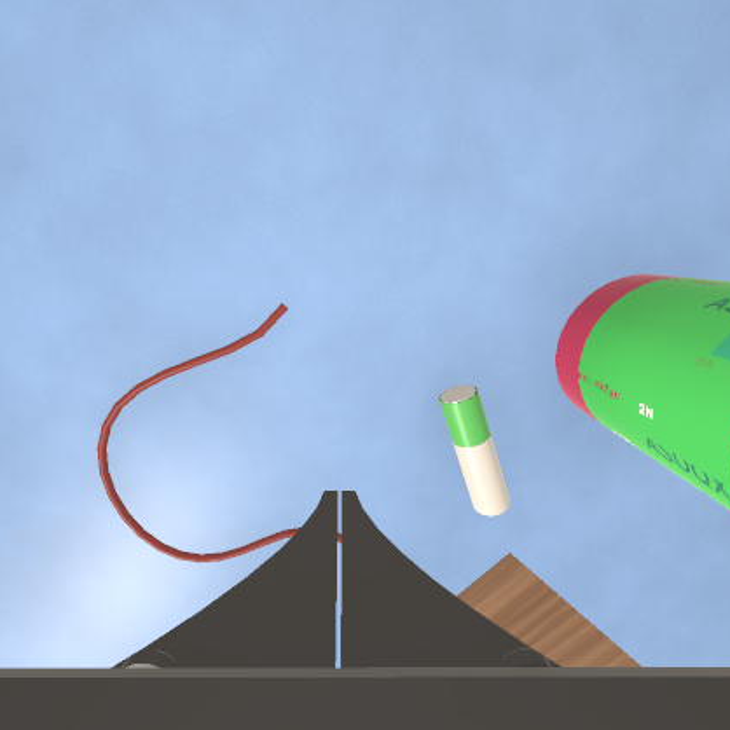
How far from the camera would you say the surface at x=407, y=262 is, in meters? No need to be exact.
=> 0.14 meters
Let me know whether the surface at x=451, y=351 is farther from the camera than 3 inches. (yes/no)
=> Yes
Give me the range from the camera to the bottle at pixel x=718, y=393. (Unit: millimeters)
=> 91 millimeters
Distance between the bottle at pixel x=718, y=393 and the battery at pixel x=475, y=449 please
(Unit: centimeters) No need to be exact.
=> 7 centimeters
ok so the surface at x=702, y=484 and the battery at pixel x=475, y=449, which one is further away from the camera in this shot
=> The battery at pixel x=475, y=449
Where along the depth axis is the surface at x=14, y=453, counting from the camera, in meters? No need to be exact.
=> 0.15 meters
